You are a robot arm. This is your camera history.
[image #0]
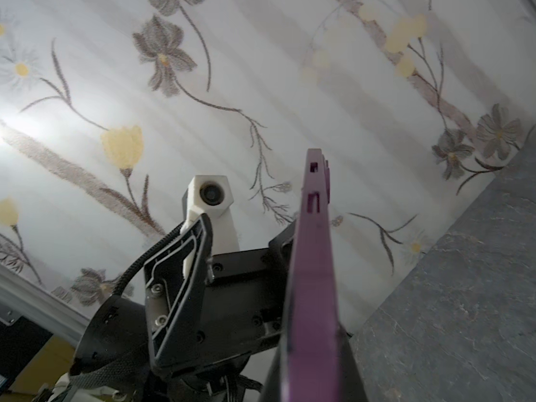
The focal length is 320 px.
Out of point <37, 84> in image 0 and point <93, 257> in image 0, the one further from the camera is point <93, 257> in image 0.
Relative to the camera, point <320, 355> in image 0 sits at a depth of 6.9 cm.
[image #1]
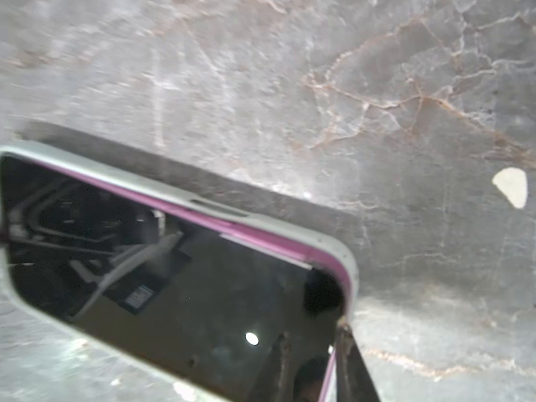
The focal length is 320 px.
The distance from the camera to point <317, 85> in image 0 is 59.2 cm.
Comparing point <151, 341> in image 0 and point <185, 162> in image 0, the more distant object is point <185, 162> in image 0.
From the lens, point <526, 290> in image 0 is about 43.6 cm away.
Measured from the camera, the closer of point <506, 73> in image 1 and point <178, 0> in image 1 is point <506, 73> in image 1.
